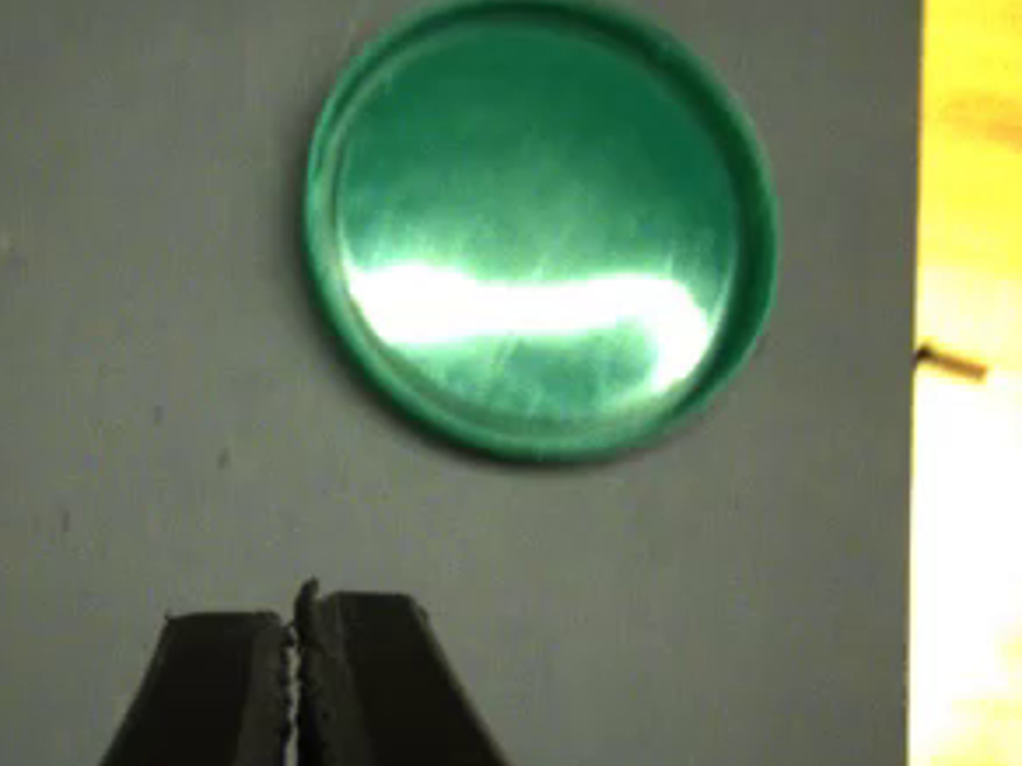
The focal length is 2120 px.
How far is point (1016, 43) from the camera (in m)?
0.416
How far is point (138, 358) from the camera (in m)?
0.366
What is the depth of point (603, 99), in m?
0.387
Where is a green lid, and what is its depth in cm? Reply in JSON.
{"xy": [540, 218], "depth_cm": 37.9}
